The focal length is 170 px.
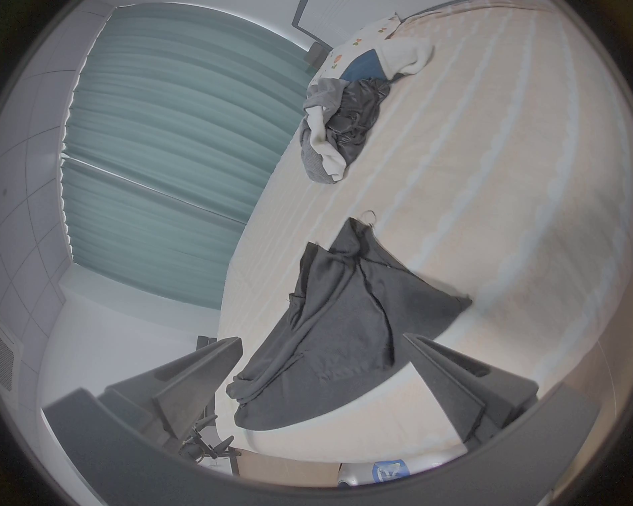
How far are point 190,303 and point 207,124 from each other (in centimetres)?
234.2

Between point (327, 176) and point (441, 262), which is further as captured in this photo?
point (327, 176)

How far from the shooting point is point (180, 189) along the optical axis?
132.0 cm

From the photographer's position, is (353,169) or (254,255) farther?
(254,255)

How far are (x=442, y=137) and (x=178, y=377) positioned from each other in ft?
1.05

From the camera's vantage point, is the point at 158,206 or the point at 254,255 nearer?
the point at 254,255

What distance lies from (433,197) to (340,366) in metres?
0.23

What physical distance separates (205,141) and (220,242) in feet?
3.42

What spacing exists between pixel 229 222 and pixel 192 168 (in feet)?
2.12

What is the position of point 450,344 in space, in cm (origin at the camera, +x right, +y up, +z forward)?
(11.4, -7.8, 11.4)

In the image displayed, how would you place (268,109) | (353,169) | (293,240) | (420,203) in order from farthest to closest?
(268,109) → (293,240) → (353,169) → (420,203)

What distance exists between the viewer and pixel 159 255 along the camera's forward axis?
162.6cm

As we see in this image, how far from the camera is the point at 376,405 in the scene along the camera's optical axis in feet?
0.46

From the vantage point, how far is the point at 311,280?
0.29 meters

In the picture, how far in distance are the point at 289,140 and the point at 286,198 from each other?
1.10 metres

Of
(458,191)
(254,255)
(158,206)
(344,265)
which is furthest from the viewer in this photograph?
(158,206)

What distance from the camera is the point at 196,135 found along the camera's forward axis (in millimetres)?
1107

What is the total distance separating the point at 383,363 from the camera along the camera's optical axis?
0.496 ft

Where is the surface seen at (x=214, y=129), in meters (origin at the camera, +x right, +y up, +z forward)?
(-0.854, 1.039, 1.135)

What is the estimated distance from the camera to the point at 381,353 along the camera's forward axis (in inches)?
6.22

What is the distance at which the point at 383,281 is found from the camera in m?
0.19

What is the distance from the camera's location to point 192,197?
1.41 metres

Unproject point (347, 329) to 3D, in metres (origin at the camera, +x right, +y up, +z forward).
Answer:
(0.040, -0.098, 0.212)
